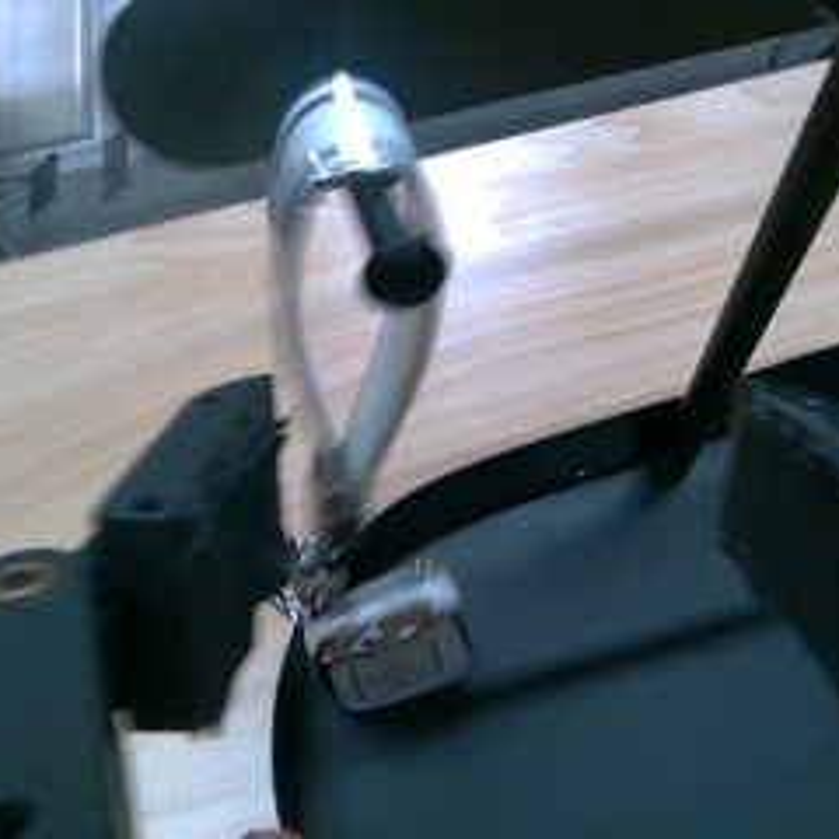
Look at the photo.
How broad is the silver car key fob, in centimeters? Best guess: 3.8 centimeters.
